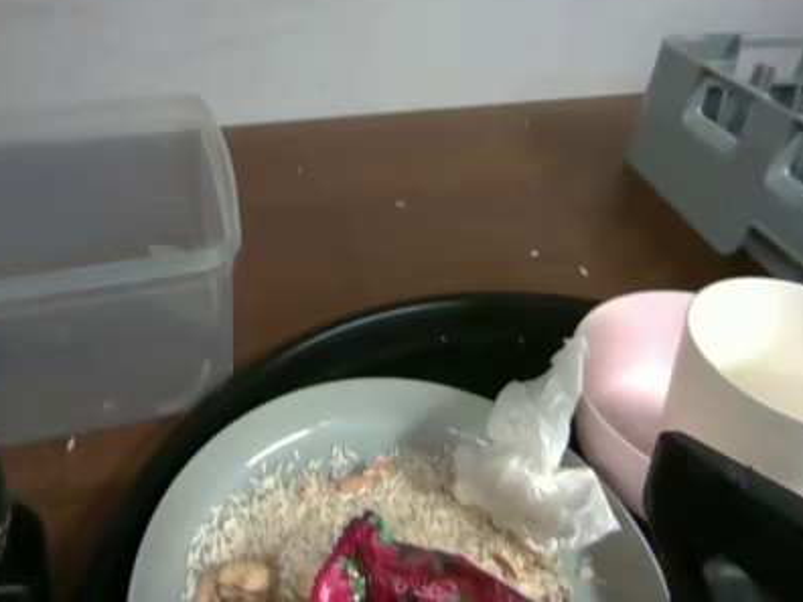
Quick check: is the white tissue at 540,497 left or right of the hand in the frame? Right
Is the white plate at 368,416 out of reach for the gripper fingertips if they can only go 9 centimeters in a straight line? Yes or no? Yes
